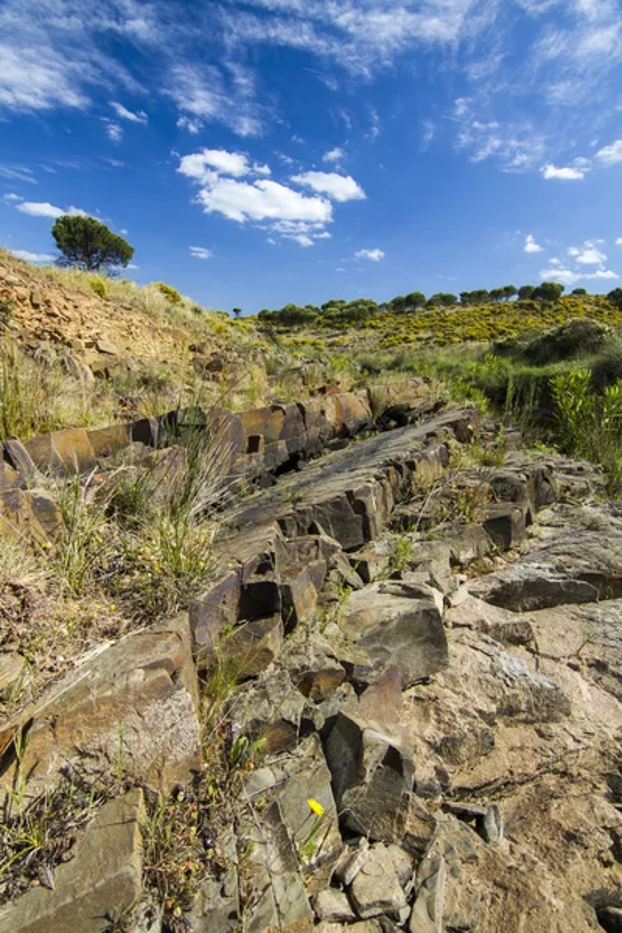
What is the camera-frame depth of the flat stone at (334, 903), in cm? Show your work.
Edges: (312, 905), (351, 905)
Real size parallel to the image plane ≈ 15.1 cm
Size in pixels = 351 - 312 = 39 px
Focal length ≈ 490 px
Depth = focal length · real size / size in pixels = 490 · 15.1 / 39 = 189.7 cm
